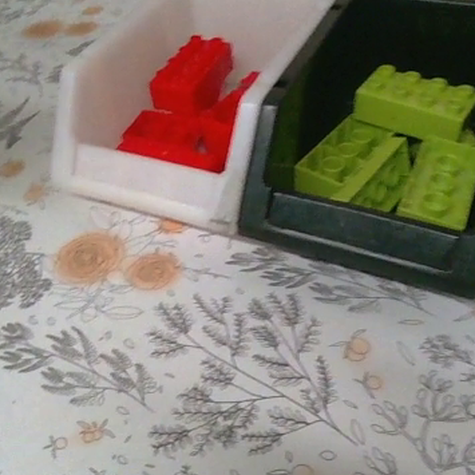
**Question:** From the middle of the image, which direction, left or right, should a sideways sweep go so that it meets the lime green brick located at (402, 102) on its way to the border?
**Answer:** Right.

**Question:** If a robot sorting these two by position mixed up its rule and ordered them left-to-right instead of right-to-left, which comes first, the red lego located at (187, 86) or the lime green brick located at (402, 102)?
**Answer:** The red lego.

